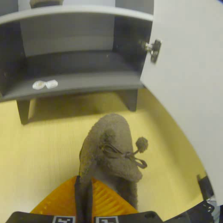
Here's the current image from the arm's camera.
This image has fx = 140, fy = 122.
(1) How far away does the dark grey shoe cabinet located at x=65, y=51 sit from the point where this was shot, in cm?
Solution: 49.9
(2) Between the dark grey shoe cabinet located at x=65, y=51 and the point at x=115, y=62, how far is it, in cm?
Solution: 22.4
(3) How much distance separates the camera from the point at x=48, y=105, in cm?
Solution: 40.7
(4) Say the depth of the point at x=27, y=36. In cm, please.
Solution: 39.5
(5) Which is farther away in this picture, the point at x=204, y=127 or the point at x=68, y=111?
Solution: point at x=68, y=111
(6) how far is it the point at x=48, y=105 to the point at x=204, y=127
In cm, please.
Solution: 41.2
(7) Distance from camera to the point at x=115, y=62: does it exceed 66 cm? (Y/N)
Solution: N
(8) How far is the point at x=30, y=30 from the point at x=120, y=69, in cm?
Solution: 38.3
